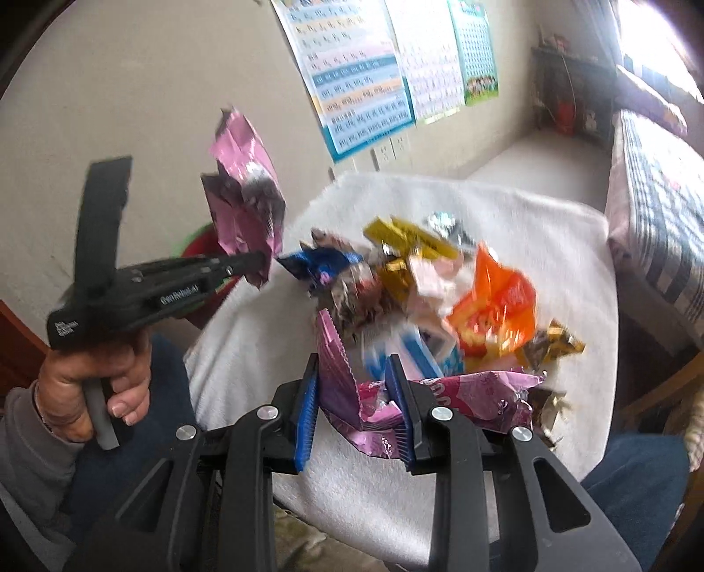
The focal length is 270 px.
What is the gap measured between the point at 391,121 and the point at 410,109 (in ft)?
0.360

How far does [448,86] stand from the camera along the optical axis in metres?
0.821

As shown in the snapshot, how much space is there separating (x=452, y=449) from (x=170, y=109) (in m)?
0.708

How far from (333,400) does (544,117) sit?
2.462 m

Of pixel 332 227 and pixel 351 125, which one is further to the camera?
pixel 351 125

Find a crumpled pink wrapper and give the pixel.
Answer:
(378, 408)

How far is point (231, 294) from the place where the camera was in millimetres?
414

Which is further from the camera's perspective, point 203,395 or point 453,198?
point 453,198

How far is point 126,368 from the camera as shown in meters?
0.139

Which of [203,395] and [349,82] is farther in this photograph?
[349,82]

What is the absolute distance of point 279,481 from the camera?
229 mm

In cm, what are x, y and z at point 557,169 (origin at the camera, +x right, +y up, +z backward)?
(121.8, 75.4, -111.3)

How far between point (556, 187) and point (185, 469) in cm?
160.4

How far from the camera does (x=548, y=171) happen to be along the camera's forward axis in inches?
43.93

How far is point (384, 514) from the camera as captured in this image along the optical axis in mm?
188

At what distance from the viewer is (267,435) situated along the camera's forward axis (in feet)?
0.229

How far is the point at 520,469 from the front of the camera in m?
0.047

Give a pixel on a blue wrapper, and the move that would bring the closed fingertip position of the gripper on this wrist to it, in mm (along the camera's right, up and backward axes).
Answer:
(321,264), offset (-37, 76, -197)

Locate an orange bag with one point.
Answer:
(492, 308)

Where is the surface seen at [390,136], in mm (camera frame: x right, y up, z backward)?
(137, 560, -817)
